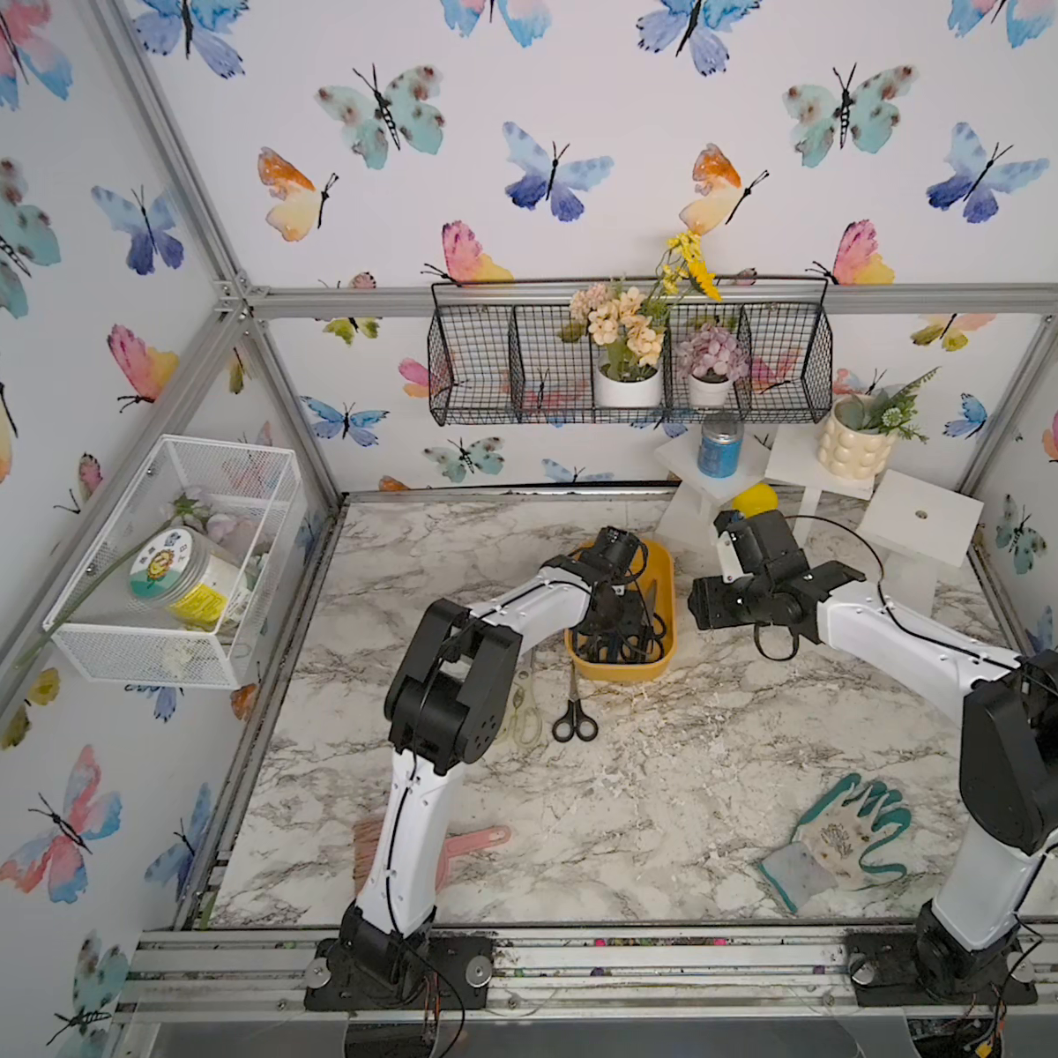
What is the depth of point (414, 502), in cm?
125.9
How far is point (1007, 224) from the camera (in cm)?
89.1
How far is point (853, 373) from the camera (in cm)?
109.2
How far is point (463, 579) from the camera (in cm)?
111.6
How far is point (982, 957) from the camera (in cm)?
63.8
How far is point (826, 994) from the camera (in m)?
0.74
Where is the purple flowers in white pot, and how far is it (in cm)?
(711, 358), 89.6 cm
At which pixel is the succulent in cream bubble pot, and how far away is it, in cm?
(860, 433), 87.5 cm
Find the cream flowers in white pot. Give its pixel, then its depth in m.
(626, 331), 0.822 m
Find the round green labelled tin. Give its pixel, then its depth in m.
(195, 577), 0.645 m
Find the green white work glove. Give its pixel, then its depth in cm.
(829, 847), 82.8 cm
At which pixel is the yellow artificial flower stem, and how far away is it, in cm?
(686, 260), 83.3 cm
